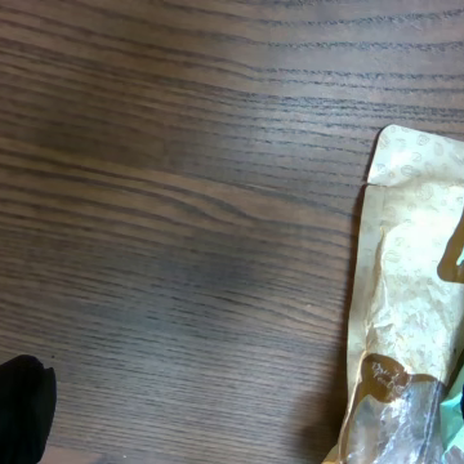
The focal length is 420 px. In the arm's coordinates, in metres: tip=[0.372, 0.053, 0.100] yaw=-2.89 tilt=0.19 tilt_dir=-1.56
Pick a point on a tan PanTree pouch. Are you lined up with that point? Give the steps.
Tan PanTree pouch: pixel (445, 186)
Going straight down, the gripper lands at: (234, 243)
Offset right in the image ~ 0.094 m
Offset up in the image ~ 0.029 m
Image right, in the arm's axes = (cos(yaw), sin(yaw)) = (cos(-2.89), sin(-2.89)) = (-0.969, -0.249)
Image up, in the arm's axes = (-sin(yaw), cos(yaw)) = (0.249, -0.969)
Move = offset right * image right + offset up * image up = 0.094 * (-0.969, -0.249) + 0.029 * (0.249, -0.969) = (-0.084, -0.052) m
New position = tip + move = (0.372, 0.053) + (-0.084, -0.052) = (0.288, 0.001) m
Length of the move = sqrt((-0.084)**2 + (-0.052)**2) = 0.099 m
Lined up (within 0.02 m)? 0.099 >= 0.02, so no
